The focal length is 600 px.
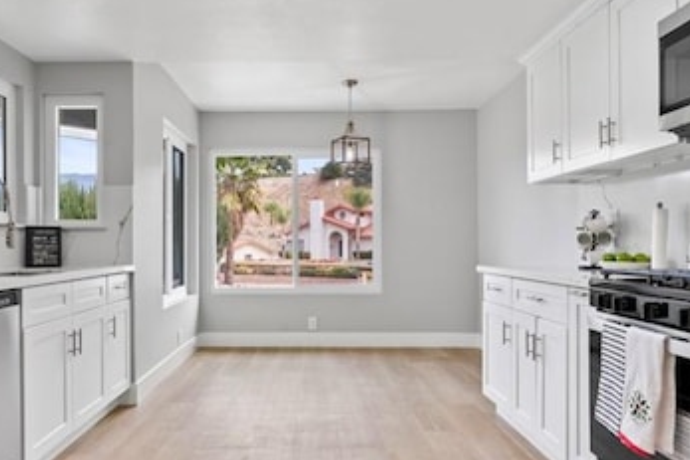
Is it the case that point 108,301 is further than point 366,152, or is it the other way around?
point 366,152

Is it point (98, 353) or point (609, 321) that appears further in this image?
point (98, 353)

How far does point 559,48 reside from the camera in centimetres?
355

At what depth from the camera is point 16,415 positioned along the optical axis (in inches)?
97.7

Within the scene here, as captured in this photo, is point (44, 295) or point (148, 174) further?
point (148, 174)

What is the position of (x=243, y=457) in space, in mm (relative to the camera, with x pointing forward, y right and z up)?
(3030, -529, -1172)

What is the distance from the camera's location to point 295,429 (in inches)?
138

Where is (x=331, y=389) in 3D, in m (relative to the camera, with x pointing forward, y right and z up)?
(4.49, -0.11, -1.20)

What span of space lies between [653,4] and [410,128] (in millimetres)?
3837

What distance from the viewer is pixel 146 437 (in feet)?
10.9

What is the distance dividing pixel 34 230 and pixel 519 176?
3844mm

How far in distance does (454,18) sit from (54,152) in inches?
111

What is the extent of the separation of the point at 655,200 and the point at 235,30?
250 centimetres

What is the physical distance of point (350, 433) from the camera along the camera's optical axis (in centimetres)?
346

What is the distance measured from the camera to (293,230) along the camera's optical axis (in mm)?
6421

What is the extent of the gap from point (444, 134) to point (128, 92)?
11.2 feet

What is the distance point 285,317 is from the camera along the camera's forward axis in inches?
249

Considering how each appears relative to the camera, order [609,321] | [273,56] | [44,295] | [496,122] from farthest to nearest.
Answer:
1. [496,122]
2. [273,56]
3. [44,295]
4. [609,321]

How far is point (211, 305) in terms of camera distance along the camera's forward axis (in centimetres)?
623

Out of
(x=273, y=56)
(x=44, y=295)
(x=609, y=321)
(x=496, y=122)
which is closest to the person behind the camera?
(x=609, y=321)

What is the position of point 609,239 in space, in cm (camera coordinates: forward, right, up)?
(355, 150, -6)

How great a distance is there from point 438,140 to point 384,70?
1.74 metres

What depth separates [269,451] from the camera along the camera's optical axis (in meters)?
3.12
